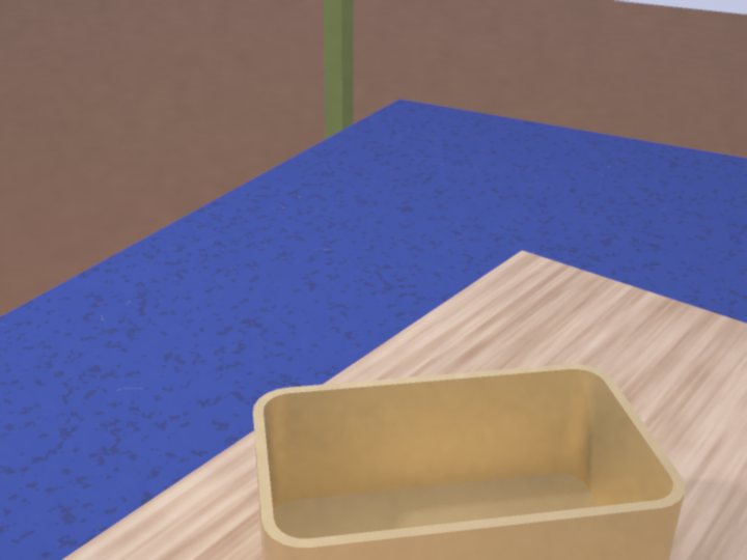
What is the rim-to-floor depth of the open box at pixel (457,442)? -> 5.5 cm.
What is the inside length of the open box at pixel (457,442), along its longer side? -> 13.7 cm.
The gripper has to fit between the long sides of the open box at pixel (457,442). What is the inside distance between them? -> 7.9 cm.
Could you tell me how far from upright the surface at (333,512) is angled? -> 90°.
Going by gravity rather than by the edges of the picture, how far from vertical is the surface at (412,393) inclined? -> 0°.
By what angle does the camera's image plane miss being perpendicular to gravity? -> 62°.
